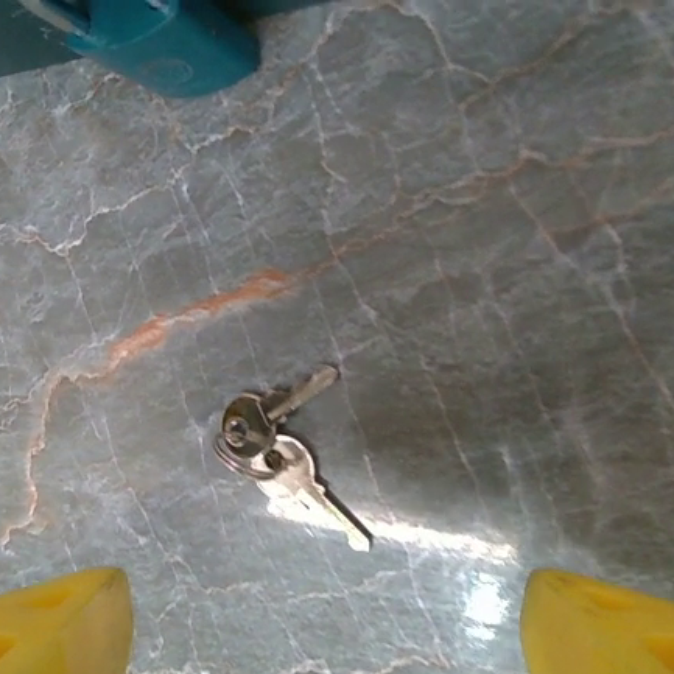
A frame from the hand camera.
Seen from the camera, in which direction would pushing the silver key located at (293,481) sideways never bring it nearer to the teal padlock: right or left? right
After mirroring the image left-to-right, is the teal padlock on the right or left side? right
